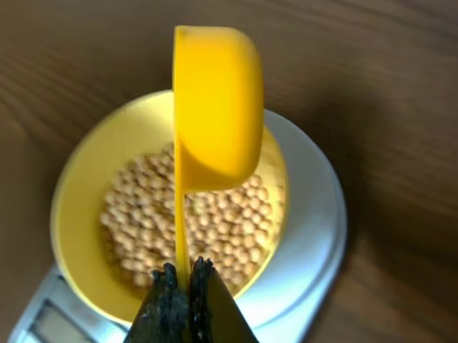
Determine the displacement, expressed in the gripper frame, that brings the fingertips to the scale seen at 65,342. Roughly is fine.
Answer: Should be 7 centimeters to the left, 12 centimeters down and 9 centimeters forward.
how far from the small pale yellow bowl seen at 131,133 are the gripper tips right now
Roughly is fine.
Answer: My estimate: 13 centimeters.
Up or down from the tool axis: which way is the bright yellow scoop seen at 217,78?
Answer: To aim directly at the bright yellow scoop seen at 217,78, the end effector must shift, in its own frame, up.
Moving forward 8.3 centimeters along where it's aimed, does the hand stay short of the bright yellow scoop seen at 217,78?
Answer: No
